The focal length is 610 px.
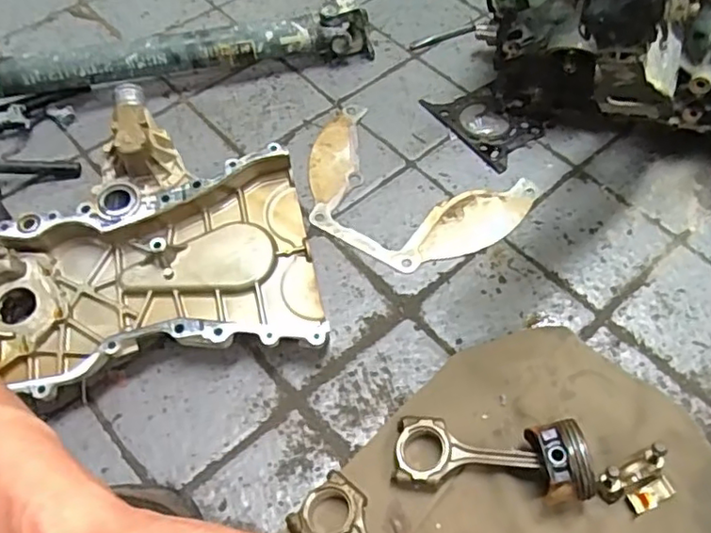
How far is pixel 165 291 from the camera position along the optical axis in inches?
25.24

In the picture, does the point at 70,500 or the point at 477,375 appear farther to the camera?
the point at 477,375

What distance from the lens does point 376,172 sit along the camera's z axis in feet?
2.437

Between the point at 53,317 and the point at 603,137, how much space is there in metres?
0.660

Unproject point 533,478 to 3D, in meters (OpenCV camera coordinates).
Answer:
(0.156, 0.186, 0.520)

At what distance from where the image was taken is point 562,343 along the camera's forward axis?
0.606 m

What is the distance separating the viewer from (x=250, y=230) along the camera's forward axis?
660 millimetres

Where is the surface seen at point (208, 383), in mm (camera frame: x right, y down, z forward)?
(-147, 118, 620)

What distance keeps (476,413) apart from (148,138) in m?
0.427

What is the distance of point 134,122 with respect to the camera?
2.046 ft

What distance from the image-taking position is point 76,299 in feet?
2.080

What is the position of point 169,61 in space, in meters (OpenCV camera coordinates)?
(-0.235, -0.260, 0.786)

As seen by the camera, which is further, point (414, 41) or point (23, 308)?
point (414, 41)

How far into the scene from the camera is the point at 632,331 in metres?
0.620

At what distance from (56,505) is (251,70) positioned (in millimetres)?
703

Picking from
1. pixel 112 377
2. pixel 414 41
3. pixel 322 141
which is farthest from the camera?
pixel 414 41

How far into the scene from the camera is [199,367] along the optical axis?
0.632 meters

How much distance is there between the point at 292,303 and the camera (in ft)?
2.111

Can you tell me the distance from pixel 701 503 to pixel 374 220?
433 mm

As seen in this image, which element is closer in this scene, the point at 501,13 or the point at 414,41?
the point at 501,13

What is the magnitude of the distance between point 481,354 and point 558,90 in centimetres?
34.7

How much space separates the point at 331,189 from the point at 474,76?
0.877 ft

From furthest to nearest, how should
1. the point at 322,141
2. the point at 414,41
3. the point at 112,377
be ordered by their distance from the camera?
the point at 414,41
the point at 322,141
the point at 112,377
